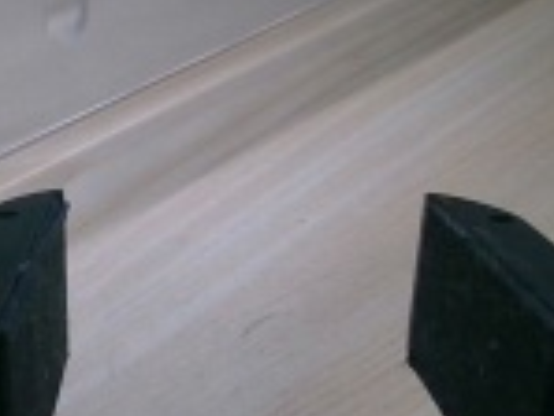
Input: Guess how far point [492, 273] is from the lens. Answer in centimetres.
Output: 9.1cm
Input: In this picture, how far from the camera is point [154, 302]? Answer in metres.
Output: 0.172m
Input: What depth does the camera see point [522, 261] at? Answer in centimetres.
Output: 9.1cm
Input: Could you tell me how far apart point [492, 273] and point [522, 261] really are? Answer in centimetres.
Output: 0.3cm
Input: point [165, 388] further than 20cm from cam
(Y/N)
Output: N
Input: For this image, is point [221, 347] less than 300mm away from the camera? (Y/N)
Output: Y
